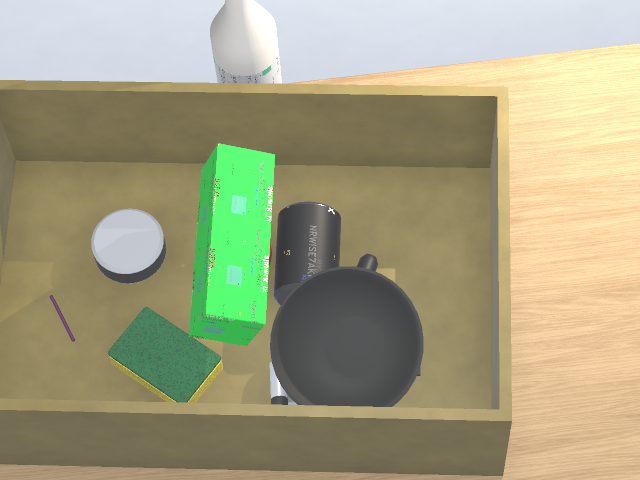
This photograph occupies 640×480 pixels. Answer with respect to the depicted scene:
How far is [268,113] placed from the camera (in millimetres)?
2108

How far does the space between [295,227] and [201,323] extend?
18.7cm

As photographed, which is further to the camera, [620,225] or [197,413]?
[620,225]

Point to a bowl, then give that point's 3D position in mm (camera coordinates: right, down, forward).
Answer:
(346, 340), at (29, 110, 2017)

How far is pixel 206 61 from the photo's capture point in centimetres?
278.8

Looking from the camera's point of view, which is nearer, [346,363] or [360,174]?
[346,363]

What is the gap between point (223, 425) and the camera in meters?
1.924

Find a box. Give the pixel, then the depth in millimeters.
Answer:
(232,245), 2000 millimeters

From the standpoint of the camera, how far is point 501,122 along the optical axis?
2.040 metres

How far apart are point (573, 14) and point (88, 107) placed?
957 millimetres

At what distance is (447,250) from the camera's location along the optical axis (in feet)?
7.078

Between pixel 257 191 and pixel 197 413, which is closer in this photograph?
pixel 197 413

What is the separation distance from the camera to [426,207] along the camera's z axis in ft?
7.165

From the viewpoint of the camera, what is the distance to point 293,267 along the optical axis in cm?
207.5

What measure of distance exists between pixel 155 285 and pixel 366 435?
0.358 meters

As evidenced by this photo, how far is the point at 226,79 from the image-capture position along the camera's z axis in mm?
2123

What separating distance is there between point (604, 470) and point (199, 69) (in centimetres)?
105.5

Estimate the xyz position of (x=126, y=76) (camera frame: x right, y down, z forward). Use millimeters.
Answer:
(-295, -249, 2801)

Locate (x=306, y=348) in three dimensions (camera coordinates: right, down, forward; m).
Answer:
(-0.015, 0.119, 2.018)
